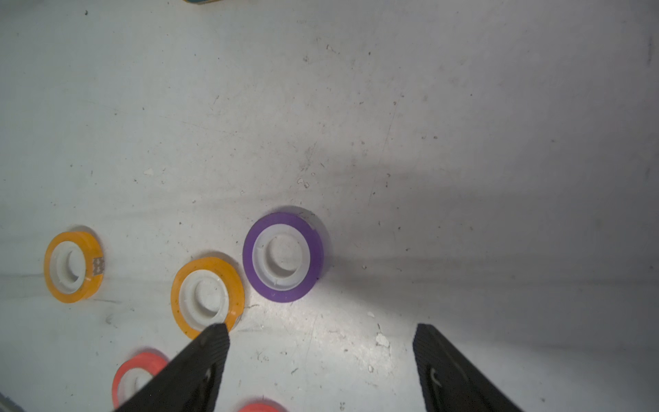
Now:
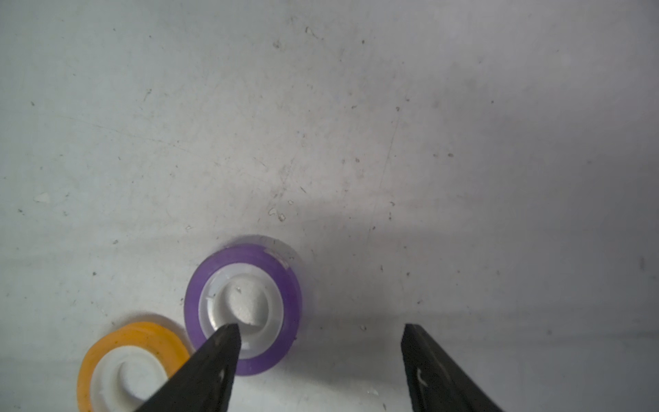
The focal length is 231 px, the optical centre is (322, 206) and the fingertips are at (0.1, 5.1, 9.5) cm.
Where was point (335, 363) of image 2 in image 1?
[343, 292]
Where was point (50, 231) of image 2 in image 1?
[153, 194]
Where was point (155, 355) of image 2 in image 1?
[219, 277]
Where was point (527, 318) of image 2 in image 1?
[495, 265]
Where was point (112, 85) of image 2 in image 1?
[193, 93]
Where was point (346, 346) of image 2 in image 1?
[352, 281]
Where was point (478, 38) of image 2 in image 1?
[460, 46]
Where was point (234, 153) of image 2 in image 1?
[274, 139]
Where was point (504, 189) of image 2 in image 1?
[479, 163]
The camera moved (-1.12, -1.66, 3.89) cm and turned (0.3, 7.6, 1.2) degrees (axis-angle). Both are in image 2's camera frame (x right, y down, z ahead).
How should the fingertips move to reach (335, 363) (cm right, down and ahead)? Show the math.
In image 1: (343, 292)
Lens distortion: small
With the camera's turn undone = (343, 292) rotated by (-0.3, -7.6, -1.2) degrees = (314, 293)
Disparity in y = 293 - 363 = -70 px
Pixels from centre = 293 - 206 = 87 px
Depth = (focal length × move down - pixels from centre × move ahead) / disparity = (231 × (-1.66) - 87 × 3.89) / (-70) = (-383.46 - 338.43) / (-70) = -721.89 / (-70) = 10.3 cm
Right of the camera ≈ 0.6 cm
Down from the camera ≈ 6.6 cm
Offset = (right, down, depth) - fingertips = (0.6, 6.6, 10.3) - (0.1, 5.1, 9.5) = (0.5, 1.5, 0.8) cm
Between the fingers? maybe
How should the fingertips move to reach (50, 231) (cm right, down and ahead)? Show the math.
In image 1: (153, 194)
Lens distortion: small
With the camera's turn undone = (153, 194) rotated by (-0.3, -7.6, -1.2) degrees = (100, 198)
Disparity in x = 100 - 50 = 50 px
Pixels from centre = 100 - 322 = -222 px
Depth = (focal length × move right - pixels from centre × move ahead) / disparity = (231 × (-1.12) - (-222) × 3.89) / 50 = (-258.72 - (-863.58)) / 50 = 604.86 / 50 = 12.1 cm
Right of the camera = (x - centre x) × depth / focal length = (50 - 322) × 12.1 / 231 = -14.2 cm
Down from the camera = (y - centre y) × depth / focal length = (231 - 206) × 12.1 / 231 = 1.3 cm
Offset = (right, down, depth) - fingertips = (-14.2, 1.3, 12.1) - (0.1, 5.1, 9.5) = (-14.3, -3.8, 2.6) cm
Between the fingers? no
